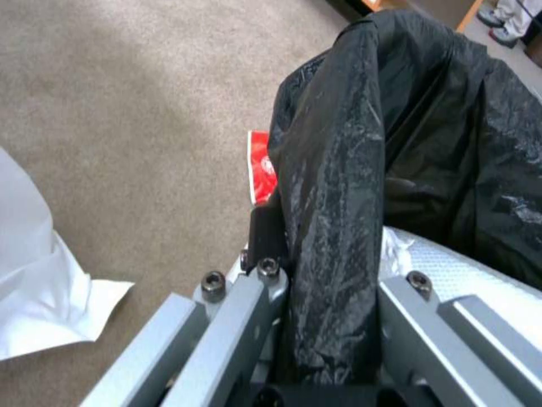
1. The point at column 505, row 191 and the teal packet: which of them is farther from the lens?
I can't spot any teal packet.
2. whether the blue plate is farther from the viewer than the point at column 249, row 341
I don't see any blue plate in this image.
